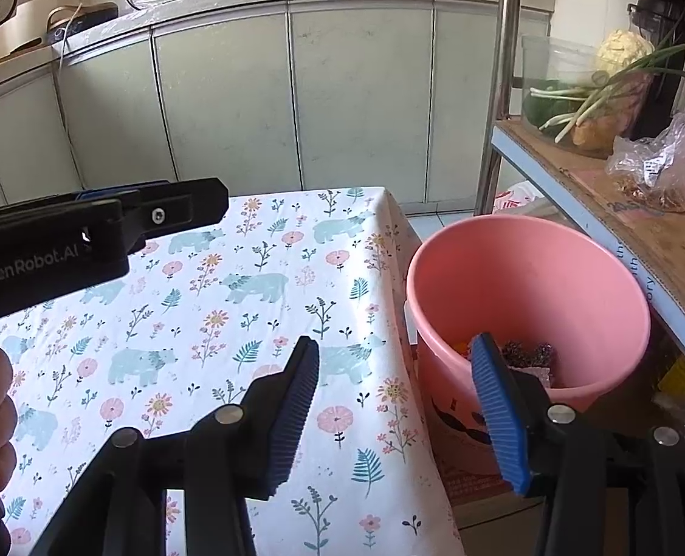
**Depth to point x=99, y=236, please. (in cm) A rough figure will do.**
Approx. 8 cm

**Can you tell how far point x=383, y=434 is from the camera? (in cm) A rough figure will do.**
Approx. 21 cm

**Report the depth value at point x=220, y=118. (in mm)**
Approx. 964 mm

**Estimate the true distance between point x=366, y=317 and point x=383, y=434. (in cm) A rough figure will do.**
Approx. 10 cm

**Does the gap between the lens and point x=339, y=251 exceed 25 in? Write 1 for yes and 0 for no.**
0

